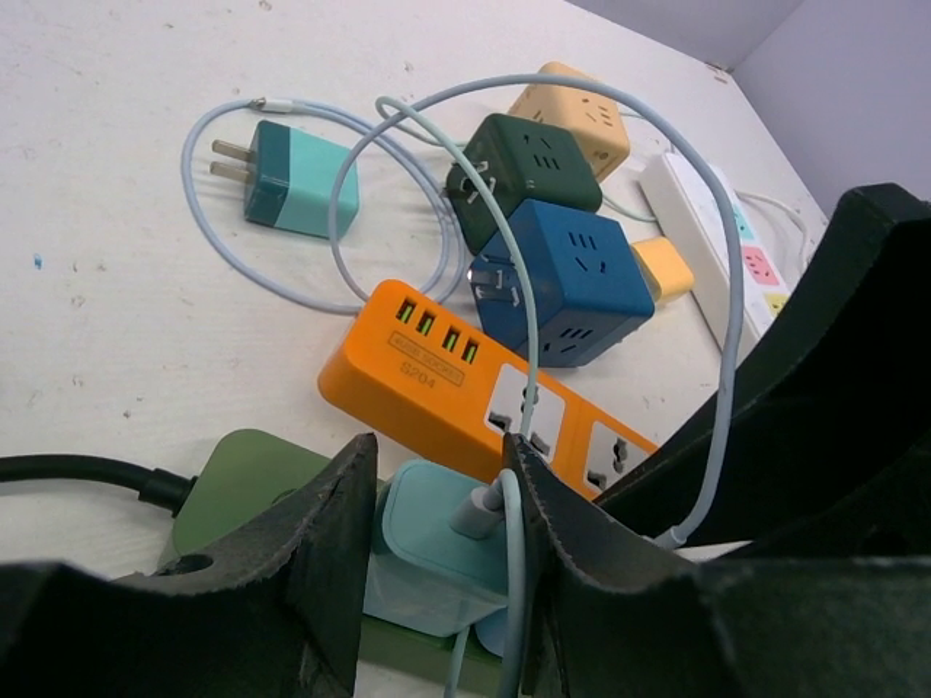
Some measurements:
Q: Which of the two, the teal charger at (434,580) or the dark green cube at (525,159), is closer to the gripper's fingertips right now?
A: teal charger
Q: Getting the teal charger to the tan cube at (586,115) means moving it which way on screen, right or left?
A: right
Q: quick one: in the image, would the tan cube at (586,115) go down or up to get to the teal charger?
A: down
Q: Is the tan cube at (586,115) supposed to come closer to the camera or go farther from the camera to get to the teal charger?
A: closer
